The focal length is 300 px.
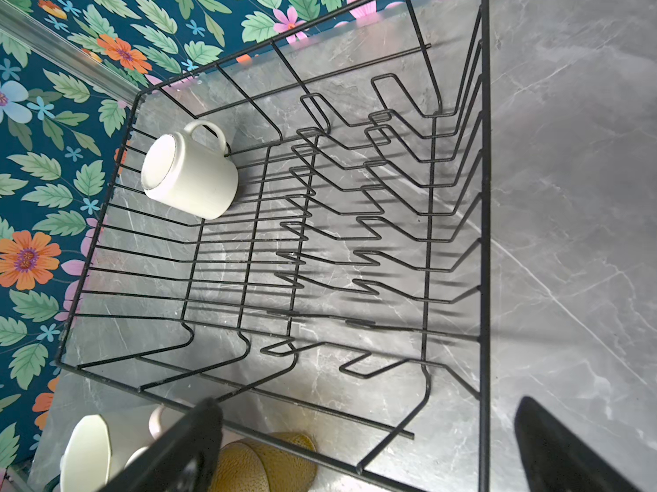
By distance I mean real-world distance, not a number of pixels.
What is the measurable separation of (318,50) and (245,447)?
0.470 m

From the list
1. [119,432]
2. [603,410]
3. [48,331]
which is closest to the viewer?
[603,410]

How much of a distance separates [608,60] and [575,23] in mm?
51

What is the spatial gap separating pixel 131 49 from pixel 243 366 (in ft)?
1.973

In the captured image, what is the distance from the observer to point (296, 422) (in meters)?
0.322

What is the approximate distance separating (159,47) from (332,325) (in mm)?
587

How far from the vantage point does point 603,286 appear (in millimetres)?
206

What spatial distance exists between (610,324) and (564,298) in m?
0.032

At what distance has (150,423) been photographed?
1.010 feet

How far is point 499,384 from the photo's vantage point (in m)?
0.230

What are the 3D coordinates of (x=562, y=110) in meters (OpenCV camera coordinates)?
(0.213, -0.115, 0.249)

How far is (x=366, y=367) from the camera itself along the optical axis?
29.2cm

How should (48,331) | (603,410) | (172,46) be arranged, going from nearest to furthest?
1. (603,410)
2. (172,46)
3. (48,331)

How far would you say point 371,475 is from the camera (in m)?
0.161

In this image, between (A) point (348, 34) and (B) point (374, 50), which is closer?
(B) point (374, 50)

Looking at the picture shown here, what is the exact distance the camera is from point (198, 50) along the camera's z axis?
564mm

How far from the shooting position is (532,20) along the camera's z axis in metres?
0.282

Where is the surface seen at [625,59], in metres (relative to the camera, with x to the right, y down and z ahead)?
(0.258, -0.152, 0.231)

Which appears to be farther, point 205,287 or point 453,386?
point 205,287

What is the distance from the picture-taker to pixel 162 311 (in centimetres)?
49.3

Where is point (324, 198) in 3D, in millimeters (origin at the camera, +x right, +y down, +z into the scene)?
(-2, -54, 367)

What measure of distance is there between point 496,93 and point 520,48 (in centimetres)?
4.9

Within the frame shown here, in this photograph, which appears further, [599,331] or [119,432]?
[119,432]
